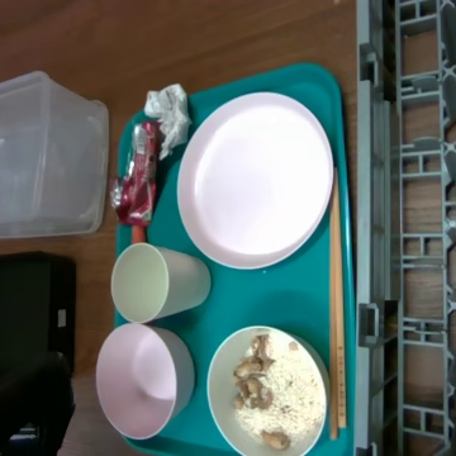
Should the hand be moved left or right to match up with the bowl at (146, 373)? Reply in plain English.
Aligning the TCP with the bowl at (146, 373) requires a shift to the left.
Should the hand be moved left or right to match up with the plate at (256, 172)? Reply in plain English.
Aligning the TCP with the plate at (256, 172) requires a shift to the left.
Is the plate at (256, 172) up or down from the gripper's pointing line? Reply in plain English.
For pointing at the plate at (256, 172), the required vertical shift in the end effector's frame is down.
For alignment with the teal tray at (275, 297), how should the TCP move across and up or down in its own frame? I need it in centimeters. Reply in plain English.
The sideways and vertical offset from the gripper's axis to the teal tray at (275, 297) is 0.9 centimeters to the right and 17.3 centimeters down.
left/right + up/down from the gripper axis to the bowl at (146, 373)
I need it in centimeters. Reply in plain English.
The sideways and vertical offset from the gripper's axis to the bowl at (146, 373) is 14.6 centimeters to the left and 29.6 centimeters down.
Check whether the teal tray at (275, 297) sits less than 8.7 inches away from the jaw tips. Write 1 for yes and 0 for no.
0
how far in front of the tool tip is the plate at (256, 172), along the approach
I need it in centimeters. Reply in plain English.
Along where the gripper points, the separation between its tips and the plate at (256, 172) is 36.3 centimeters.
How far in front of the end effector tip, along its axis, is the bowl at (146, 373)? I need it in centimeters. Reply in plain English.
The approach-axis offset between the TCP and the bowl at (146, 373) is 30.4 centimeters.
